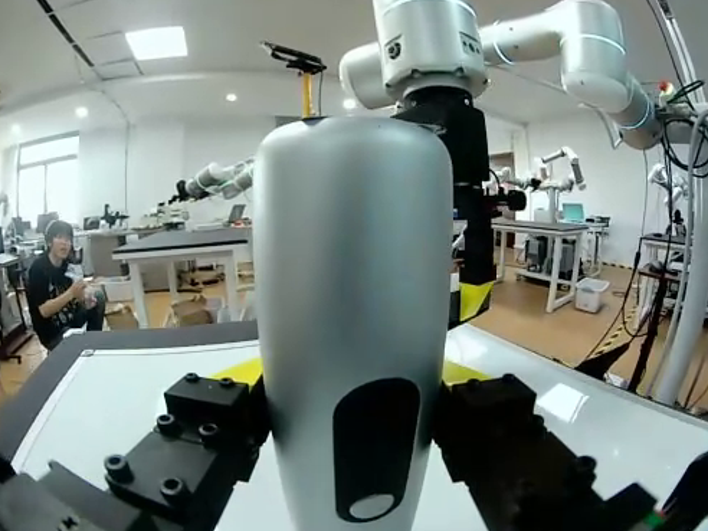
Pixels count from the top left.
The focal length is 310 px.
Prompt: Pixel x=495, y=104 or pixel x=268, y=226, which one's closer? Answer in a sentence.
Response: Pixel x=268, y=226 is the nearer one.

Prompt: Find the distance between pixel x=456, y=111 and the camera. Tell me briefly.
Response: About 0.7 ft from the camera.

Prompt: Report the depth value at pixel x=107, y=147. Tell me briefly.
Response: About 11.5 ft from the camera.

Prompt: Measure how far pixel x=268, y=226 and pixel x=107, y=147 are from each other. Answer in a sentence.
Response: The distance is about 18.5 ft.

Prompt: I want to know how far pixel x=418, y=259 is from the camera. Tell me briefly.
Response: Somewhere near 0.2 ft.

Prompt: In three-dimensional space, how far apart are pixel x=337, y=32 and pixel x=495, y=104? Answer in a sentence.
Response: I get 10.4 ft.

